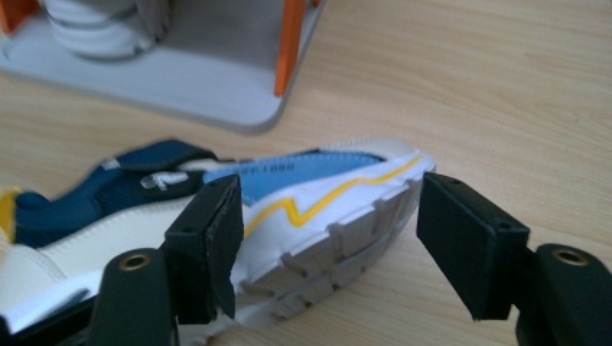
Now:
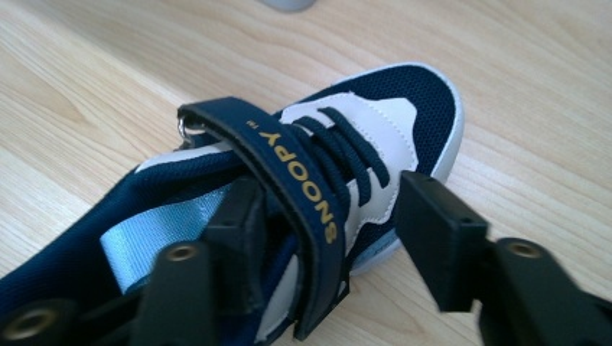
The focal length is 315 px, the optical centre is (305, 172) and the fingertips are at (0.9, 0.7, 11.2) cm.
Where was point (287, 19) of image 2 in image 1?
[257, 141]
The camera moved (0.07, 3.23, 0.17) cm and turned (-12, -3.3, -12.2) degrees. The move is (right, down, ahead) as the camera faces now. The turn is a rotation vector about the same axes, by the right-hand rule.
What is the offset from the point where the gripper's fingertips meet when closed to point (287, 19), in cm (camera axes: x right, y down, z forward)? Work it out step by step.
In image 1: (257, 141)
Lens distortion: small
Corrected for the turn = (257, 141) rotated by (12, 3.3, 12.2) degrees = (289, 65)
Shift in y = 65 - 19 = 46 px
Pixels from centre = 65 - 172 = -107 px
Depth = (focal length · move down - pixels from centre · move ahead) / shift = (315 · 3.23 - (-107) · 0.17) / 46 = (1017.45 - (-18.19)) / 46 = 1035.64 / 46 = 22.5 cm
Right of the camera = (x - centre x) · depth / focal length = (287 - 305) · 22.5 / 315 = -1.3 cm
Down from the camera = (y - centre y) · depth / focal length = (19 - 172) · 22.5 / 315 = -10.9 cm
Offset = (right, down, depth) - fingertips = (-1.3, -10.9, 22.5) - (0.9, 0.7, 11.2) = (-2.2, -11.6, 11.3) cm
Would the fingertips close on that exact spot? no
